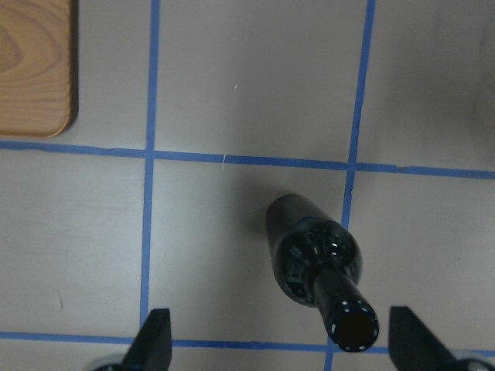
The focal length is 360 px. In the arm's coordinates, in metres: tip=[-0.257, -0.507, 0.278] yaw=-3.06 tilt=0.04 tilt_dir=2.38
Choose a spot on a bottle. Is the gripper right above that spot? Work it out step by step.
Bottle: at (315, 254)
Where the gripper would land: (253, 203)
Offset right in the image: about 0.039 m
Offset up in the image: about -0.006 m
Image right, in the arm's axes = (cos(yaw), sin(yaw)) = (cos(-3.06), sin(-3.06)) = (-0.997, -0.082)
Image up, in the arm's axes = (-sin(yaw), cos(yaw)) = (0.082, -0.997)
Move = offset right * image right + offset up * image up = 0.039 * (-0.997, -0.082) + (-0.006) * (0.082, -0.997) = (-0.039, 0.003) m
Goal = tip + move = (-0.257, -0.507) + (-0.039, 0.003) = (-0.296, -0.504) m
Distance to move = sqrt((-0.039)^2 + 0.003^2) = 0.039 m
Lined up (within 0.02 m)? 0.039 >= 0.02, so no
